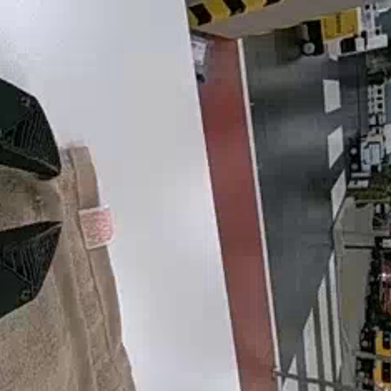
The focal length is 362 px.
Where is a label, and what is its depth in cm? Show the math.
Pixel: (97, 227)
Edges: (93, 208), (100, 247)
Apparent span = √((100 − 93)² + (247 − 208)²) = 40 px
Physical span ≈ 2.7 cm
Depth = focal length × physical span / apparent span = 362 × 2.7 / 40 = 24.4 cm
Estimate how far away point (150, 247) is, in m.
0.31
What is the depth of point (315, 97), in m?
5.14
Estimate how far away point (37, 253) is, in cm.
15.5
